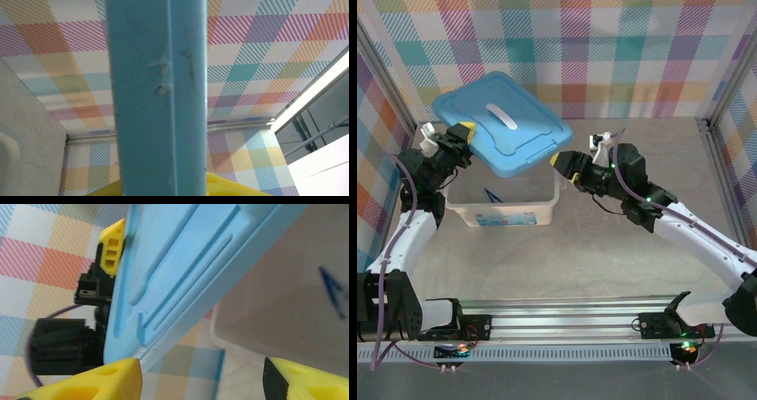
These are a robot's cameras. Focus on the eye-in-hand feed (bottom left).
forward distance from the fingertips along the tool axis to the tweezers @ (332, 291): 0.304 metres
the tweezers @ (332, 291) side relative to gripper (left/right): Right
